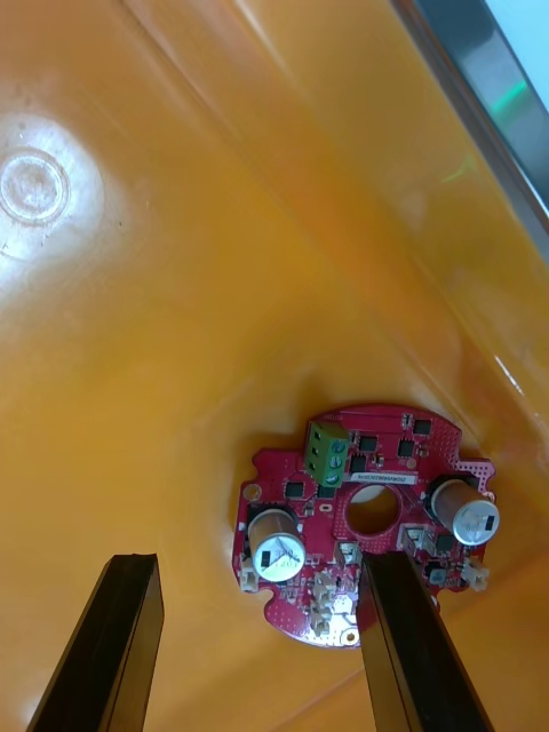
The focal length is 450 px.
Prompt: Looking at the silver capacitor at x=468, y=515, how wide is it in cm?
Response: 1.5 cm

